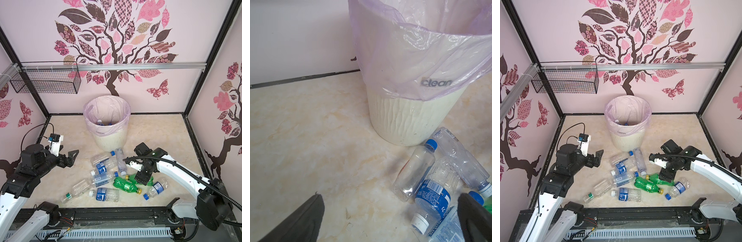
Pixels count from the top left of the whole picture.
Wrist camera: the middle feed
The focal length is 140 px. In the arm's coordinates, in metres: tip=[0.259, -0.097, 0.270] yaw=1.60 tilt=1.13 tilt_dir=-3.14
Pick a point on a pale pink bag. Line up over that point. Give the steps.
Pale pink bag: at (437, 55)
Going straight down, the gripper lands at: (380, 230)
Error right in the image ≈ 0.060 m
Error up in the image ≈ 0.149 m
Image right, in the arm's axes = (cos(yaw), sin(yaw)) = (cos(1.60), sin(1.60)) = (-0.029, 1.000)
Image up, in the arm's axes = (-sin(yaw), cos(yaw)) = (-1.000, -0.029)
Move = error right × image right + error up × image up = 0.060 × (-0.029, 1.000) + 0.149 × (-1.000, -0.029) = (-0.151, 0.056) m
Goal = tip + move = (0.259, -0.097) + (-0.151, 0.056) = (0.108, -0.041) m
Distance to move = √((-0.151)² + 0.056²) = 0.161 m
Lined up to begin with (within 0.02 m)? 0.161 ≥ 0.02, so no
